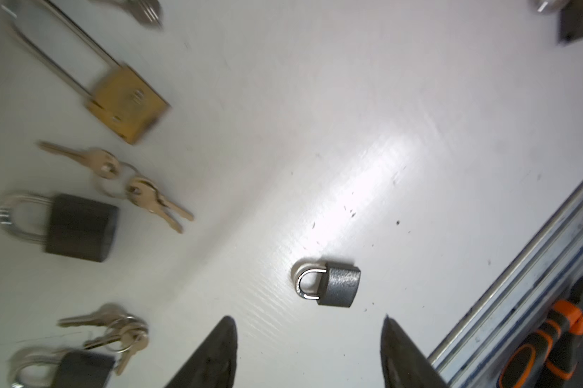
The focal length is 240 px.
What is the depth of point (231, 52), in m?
0.14
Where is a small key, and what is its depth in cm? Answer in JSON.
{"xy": [97, 159], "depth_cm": 13.4}
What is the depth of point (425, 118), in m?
0.18
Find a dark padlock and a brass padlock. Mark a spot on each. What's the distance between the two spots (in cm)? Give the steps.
Dark padlock: at (82, 221), depth ≈ 13.2 cm
Brass padlock: at (123, 101), depth ≈ 12.4 cm
Offset across the image ≈ 6.6 cm
Depth offset = 13.2 - 12.4 = 0.8 cm
Distance = √(offset across the image² + depth offset²) = √(6.6² + 0.8²) = 6.6 cm
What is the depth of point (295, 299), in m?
0.19
